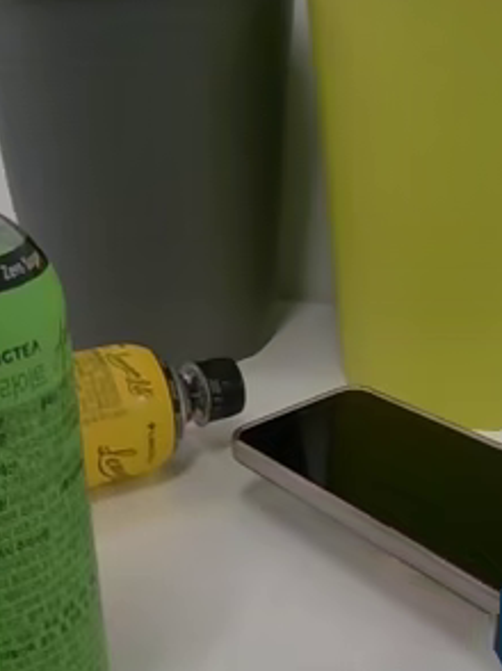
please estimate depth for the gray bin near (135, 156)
Approx. 49.0 centimetres.
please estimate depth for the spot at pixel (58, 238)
Approx. 52.4 centimetres.
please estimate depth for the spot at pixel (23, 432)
Approx. 19.4 centimetres.
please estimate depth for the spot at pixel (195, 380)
Approx. 44.5 centimetres.
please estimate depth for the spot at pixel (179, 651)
Approx. 31.9 centimetres.
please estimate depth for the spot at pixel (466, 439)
Approx. 38.1 centimetres.
